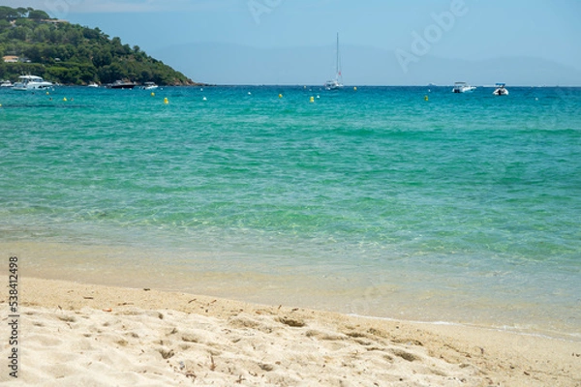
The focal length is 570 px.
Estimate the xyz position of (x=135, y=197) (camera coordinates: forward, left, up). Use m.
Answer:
(11.62, 3.18, -0.09)

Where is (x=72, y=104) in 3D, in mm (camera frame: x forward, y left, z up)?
(55438, 21277, 8728)

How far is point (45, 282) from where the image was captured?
6516 millimetres

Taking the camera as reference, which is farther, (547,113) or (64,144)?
(547,113)

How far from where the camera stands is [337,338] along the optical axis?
5.01 metres

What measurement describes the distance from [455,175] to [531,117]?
2622 centimetres

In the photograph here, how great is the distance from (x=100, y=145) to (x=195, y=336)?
57.0ft

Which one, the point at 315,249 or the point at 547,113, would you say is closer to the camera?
the point at 315,249

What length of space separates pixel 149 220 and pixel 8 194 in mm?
4047

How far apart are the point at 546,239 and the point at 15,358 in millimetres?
7486

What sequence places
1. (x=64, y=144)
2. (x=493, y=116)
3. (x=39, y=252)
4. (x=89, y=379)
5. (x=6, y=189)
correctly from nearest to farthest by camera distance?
1. (x=89, y=379)
2. (x=39, y=252)
3. (x=6, y=189)
4. (x=64, y=144)
5. (x=493, y=116)

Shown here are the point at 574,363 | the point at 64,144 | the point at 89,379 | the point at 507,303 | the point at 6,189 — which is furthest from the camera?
the point at 64,144

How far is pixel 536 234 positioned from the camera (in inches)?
350

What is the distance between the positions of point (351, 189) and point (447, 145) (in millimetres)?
9797

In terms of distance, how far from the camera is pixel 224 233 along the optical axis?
8.99 meters

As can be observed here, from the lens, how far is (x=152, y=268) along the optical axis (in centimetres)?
734

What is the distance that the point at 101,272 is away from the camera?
281 inches

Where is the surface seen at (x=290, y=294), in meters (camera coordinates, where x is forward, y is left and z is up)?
(6.47, -0.01, -1.15)

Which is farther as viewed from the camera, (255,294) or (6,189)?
(6,189)

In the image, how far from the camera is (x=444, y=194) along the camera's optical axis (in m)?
12.0

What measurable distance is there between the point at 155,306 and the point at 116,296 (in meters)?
0.57

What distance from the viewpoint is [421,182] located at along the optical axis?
44.2ft

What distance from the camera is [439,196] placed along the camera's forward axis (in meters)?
11.8
